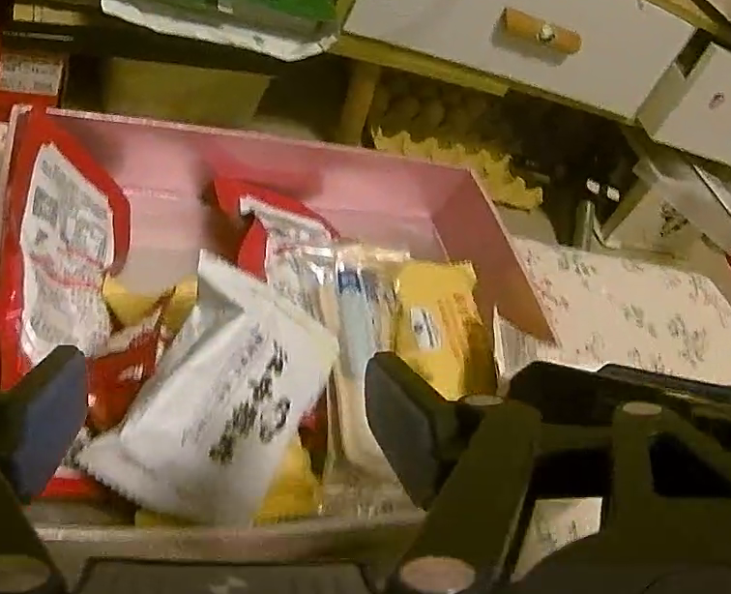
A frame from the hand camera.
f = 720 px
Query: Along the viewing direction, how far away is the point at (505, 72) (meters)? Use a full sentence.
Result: The distance between the lens and the point at (505, 72) is 0.828 meters.
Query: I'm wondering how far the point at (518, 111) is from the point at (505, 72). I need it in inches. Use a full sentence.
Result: In the real scene, the point at (505, 72) and the point at (518, 111) are separated by 11.1 inches, point to point.
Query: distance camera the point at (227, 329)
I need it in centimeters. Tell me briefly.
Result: The point at (227, 329) is at a depth of 21.6 centimeters.
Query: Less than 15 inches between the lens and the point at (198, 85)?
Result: No
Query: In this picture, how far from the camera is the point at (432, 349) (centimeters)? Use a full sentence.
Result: The camera sees the point at (432, 349) at a depth of 29.8 centimeters.
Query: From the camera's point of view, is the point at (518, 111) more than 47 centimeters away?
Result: Yes
